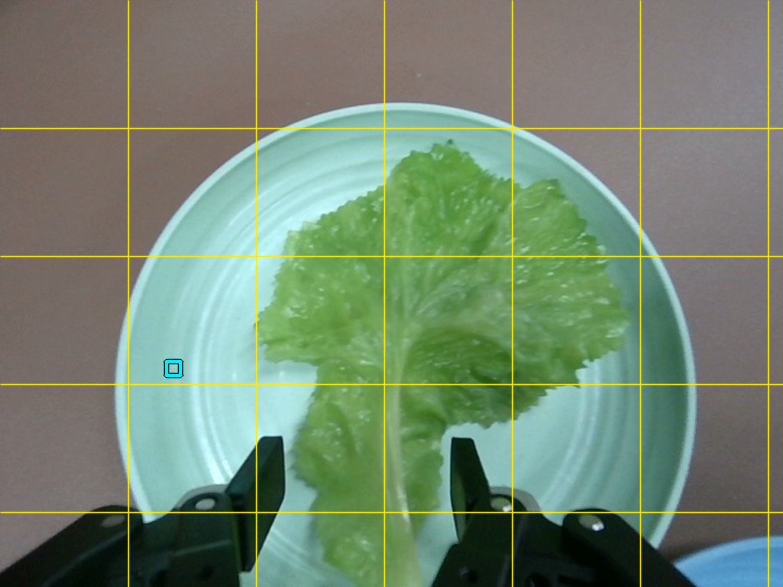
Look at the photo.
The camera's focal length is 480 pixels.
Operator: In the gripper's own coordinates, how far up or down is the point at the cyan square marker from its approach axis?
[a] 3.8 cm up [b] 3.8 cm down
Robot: a
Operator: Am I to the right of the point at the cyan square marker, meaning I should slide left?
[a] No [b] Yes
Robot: b
